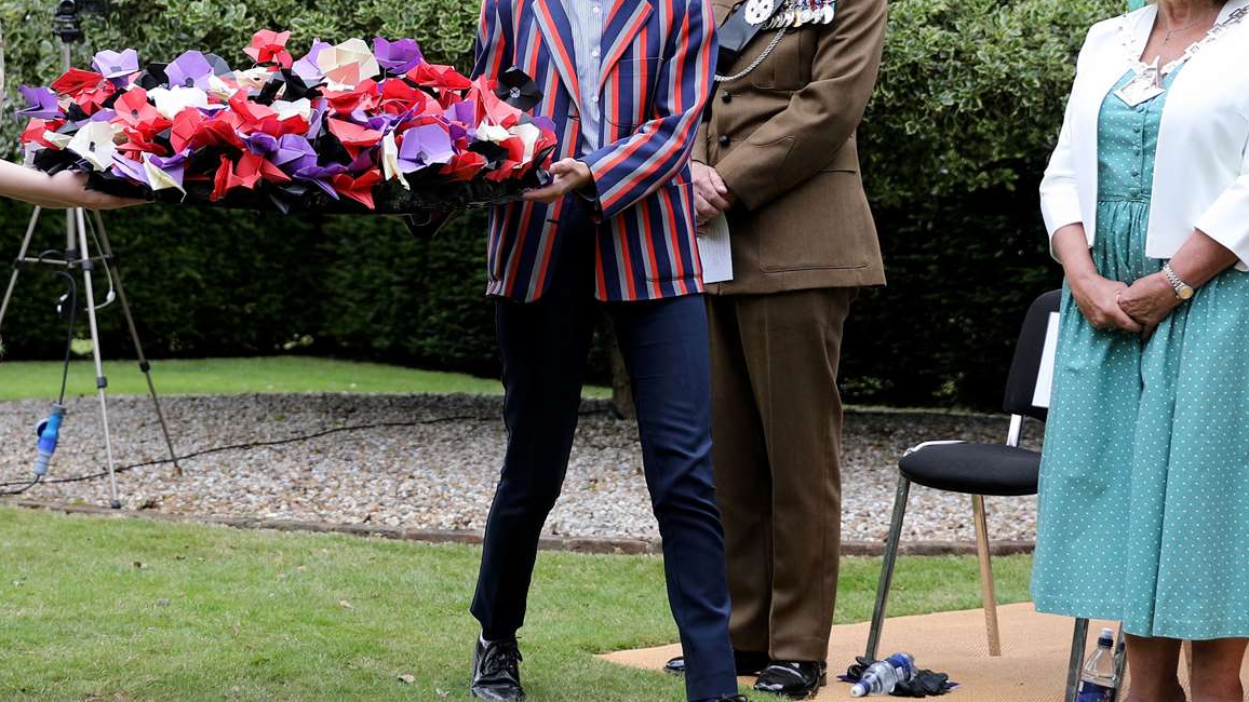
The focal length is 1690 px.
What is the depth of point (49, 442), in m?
8.37
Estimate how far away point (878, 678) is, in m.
4.92
